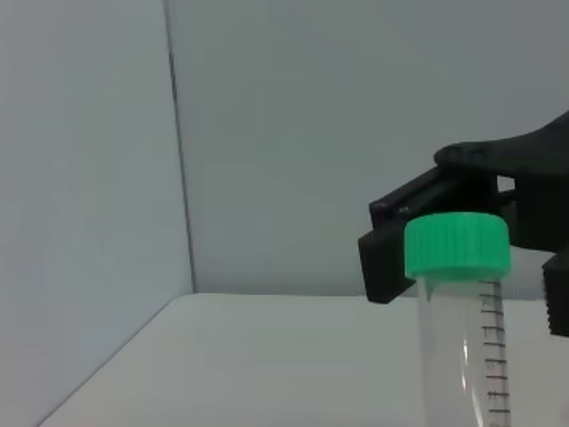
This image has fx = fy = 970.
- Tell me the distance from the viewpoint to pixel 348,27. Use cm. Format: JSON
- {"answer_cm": 83.3}
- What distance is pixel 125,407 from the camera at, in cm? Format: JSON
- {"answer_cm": 68.2}
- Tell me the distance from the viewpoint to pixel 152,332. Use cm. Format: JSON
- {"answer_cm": 81.8}
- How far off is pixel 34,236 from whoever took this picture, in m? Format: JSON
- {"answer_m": 0.651}
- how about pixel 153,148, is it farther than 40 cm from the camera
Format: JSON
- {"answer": true}
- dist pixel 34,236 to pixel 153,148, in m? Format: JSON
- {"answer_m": 0.213}
